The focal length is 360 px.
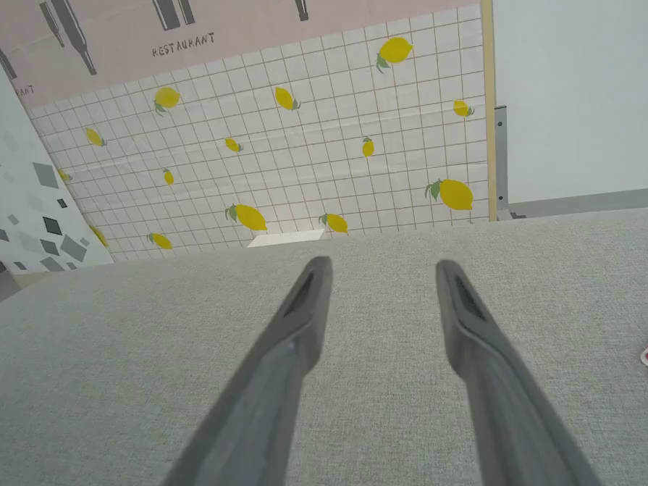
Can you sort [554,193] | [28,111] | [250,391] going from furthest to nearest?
[28,111] > [554,193] > [250,391]

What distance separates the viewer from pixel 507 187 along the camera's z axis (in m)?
1.010

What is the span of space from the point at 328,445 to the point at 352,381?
0.045 metres

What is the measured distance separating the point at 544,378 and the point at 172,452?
239mm

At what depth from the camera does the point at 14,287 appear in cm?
167.0

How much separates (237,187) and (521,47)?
2.769ft

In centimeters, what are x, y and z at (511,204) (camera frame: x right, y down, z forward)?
(57.9, -11.8, 103.8)

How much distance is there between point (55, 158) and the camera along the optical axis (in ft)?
3.817

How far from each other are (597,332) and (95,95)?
1211 millimetres

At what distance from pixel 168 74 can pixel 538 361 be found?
1017 millimetres

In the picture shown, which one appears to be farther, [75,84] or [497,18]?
[75,84]

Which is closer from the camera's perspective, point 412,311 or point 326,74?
point 412,311

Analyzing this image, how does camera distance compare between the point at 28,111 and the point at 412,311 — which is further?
the point at 28,111

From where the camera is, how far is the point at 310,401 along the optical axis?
0.243 metres

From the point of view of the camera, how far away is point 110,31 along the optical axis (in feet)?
2.993

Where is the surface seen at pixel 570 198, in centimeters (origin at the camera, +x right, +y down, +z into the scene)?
(73.4, -13.2, 97.7)

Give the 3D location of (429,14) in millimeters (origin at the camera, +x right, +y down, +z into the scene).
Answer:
(222, -482, 715)

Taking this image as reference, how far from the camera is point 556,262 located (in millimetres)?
301

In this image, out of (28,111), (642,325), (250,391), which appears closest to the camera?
(250,391)

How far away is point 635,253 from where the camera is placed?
0.286 metres

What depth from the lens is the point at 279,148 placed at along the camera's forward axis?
37.55 inches

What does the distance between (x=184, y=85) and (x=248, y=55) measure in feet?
0.639

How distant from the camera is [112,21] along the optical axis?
35.37 inches
